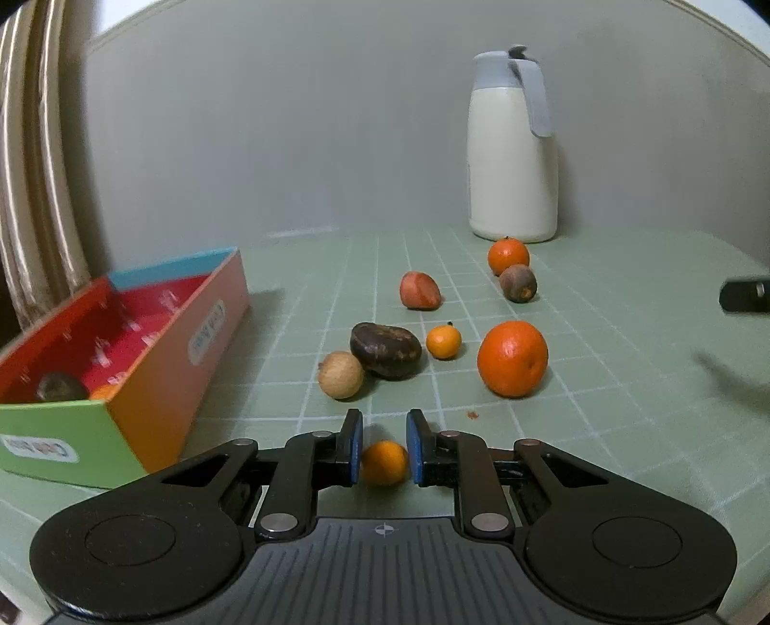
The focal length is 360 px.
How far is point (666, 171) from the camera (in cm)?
47.8
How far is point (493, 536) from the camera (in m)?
0.057
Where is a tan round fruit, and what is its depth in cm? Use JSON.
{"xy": [340, 374], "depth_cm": 18.7}
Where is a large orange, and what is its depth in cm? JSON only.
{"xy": [513, 358], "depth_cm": 16.9}
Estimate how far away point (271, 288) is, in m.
0.370
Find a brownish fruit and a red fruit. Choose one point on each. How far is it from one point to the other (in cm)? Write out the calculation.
Brownish fruit: at (518, 283), depth ≈ 27.5 cm
Red fruit: at (420, 290), depth ≈ 27.8 cm
Gap across the image ≈ 8.0 cm
Depth gap = 27.8 − 27.5 = 0.3 cm
Straight-line distance = √(gap across the image² + depth gap²) = √(8.0² + 0.3²) = 8.0 cm
